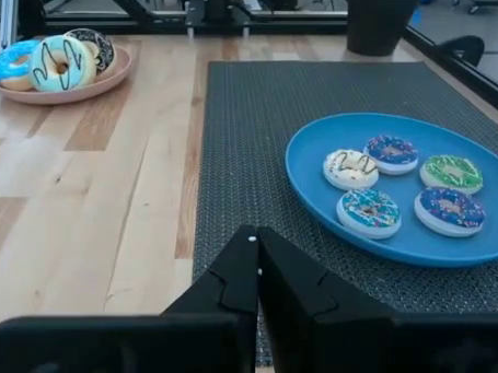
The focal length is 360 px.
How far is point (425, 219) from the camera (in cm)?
28.1
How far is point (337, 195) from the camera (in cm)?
31.1
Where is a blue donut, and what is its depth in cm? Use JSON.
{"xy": [450, 205], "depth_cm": 28.5}
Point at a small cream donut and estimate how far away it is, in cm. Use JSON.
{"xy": [349, 168], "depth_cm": 31.8}
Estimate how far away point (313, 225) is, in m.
0.294
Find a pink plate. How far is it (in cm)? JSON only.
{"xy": [106, 81], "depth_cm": 46.4}
